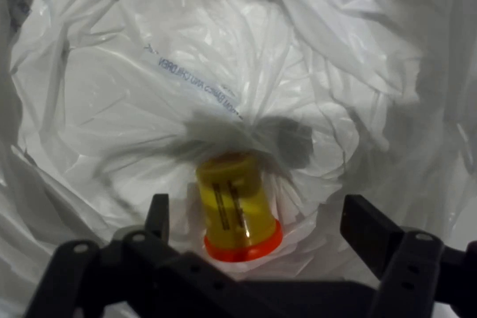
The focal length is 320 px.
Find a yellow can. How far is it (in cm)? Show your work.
Position in the image: (244, 233)
Edge pixels: (214, 158), (251, 259)
Size in pixels = sqrt((251 - 214)^2 + (259 - 158)^2) = 108 px
True size ≈ 6.6 cm
Depth = focal length * true size / size in pixels = 320 * 6.6 / 108 = 19.6 cm
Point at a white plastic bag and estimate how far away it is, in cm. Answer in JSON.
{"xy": [327, 84], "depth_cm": 19.0}
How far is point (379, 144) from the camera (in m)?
0.199
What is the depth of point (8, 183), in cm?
20.6
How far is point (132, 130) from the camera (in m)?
0.212
